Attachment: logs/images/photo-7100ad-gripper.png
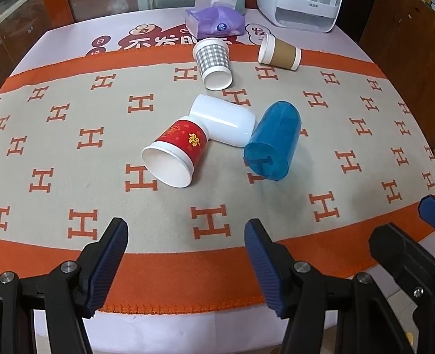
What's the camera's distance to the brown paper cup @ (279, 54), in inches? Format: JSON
{"value_in": 17.6}

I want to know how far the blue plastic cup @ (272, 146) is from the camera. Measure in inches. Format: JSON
{"value_in": 11.5}

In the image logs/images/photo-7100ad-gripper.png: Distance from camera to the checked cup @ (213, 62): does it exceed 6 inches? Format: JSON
{"value": true}

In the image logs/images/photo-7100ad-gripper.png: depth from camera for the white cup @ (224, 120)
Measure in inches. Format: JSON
{"value_in": 12.9}

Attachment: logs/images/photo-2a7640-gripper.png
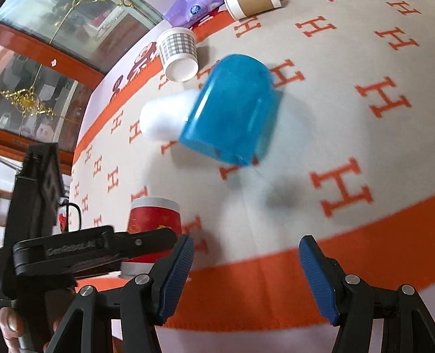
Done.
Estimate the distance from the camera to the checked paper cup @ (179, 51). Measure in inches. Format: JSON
{"value_in": 11.1}

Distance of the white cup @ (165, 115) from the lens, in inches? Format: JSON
{"value_in": 9.5}

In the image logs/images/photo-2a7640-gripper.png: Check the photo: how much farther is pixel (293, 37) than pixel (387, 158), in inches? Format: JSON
{"value_in": 3.7}

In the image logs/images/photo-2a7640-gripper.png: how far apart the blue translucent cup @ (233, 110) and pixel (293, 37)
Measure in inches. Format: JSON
{"value_in": 7.1}

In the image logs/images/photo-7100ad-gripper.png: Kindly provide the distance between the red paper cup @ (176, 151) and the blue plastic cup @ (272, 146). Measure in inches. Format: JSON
{"value_in": 4.9}

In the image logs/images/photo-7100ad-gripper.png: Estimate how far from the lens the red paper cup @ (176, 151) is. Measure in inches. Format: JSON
{"value_in": 10.9}

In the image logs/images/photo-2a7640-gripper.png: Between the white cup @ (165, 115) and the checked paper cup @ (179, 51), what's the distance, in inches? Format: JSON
{"value_in": 5.2}

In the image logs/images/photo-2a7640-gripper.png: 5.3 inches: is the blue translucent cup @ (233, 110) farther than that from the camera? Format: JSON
{"value": true}

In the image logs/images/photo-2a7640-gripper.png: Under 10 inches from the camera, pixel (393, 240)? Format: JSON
{"value": true}

